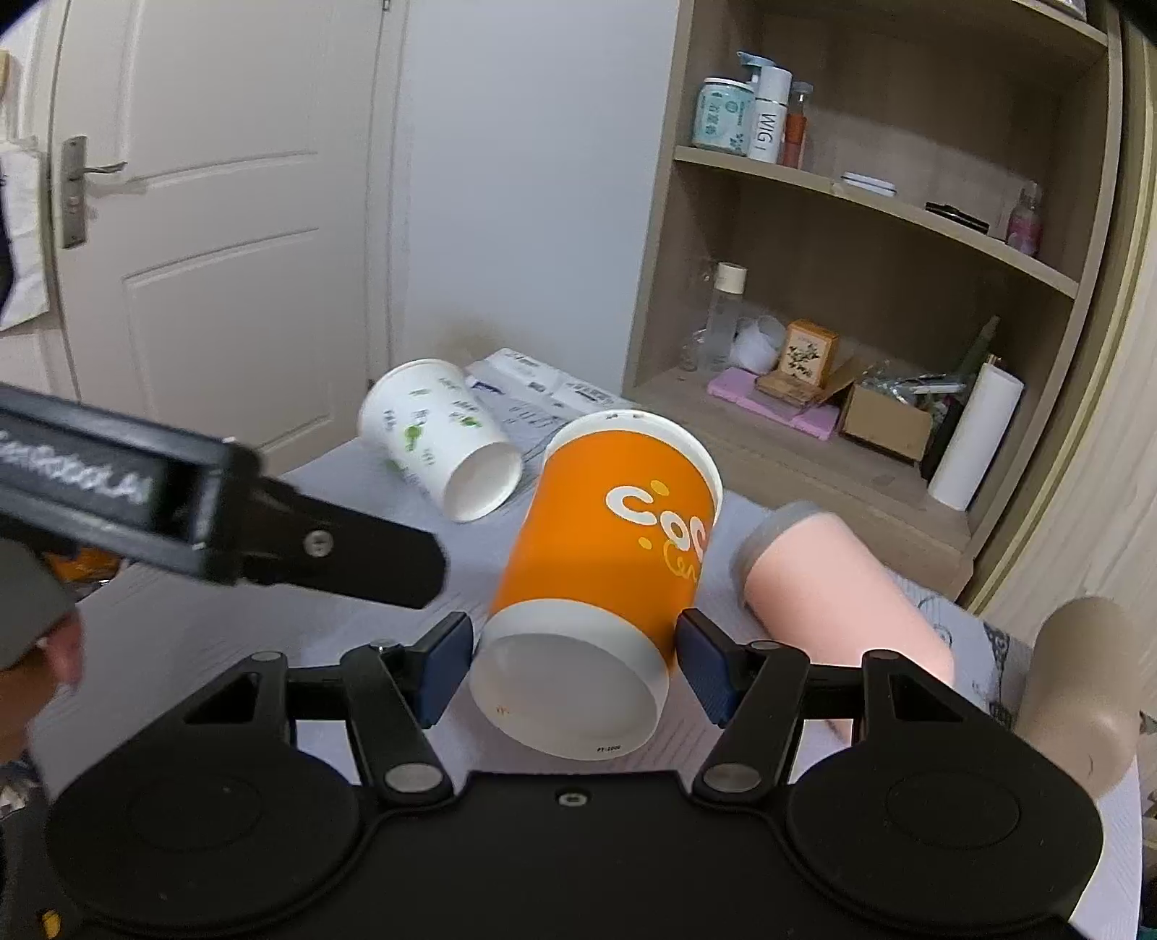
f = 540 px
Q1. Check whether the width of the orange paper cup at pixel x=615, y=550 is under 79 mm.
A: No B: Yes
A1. B: Yes

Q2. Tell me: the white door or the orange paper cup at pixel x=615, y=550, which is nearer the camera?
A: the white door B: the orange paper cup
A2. B: the orange paper cup

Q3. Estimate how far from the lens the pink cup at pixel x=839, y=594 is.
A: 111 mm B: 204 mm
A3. B: 204 mm

